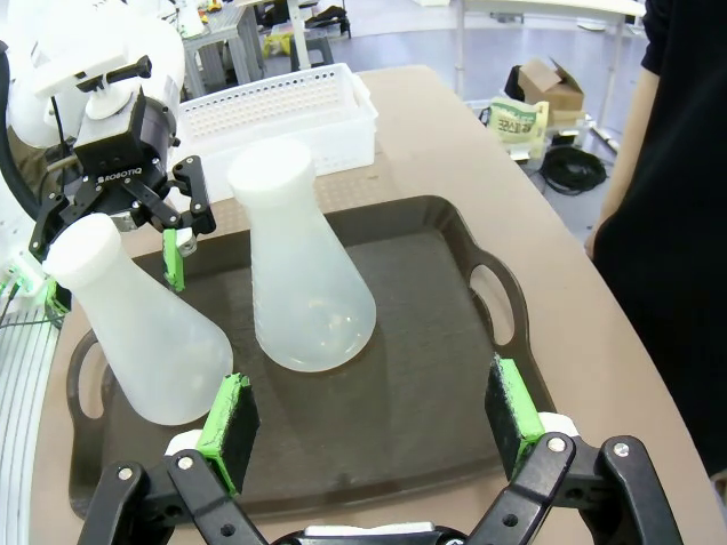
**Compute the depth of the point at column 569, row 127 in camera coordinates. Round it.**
The depth is 200 cm.

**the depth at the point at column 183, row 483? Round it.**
It's roughly 8 cm from the lens.

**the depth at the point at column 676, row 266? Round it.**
Close to 29 cm.

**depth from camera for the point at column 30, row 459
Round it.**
Maybe 41 cm.

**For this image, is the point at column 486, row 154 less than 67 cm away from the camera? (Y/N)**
Y

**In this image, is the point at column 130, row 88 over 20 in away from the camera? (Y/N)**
N

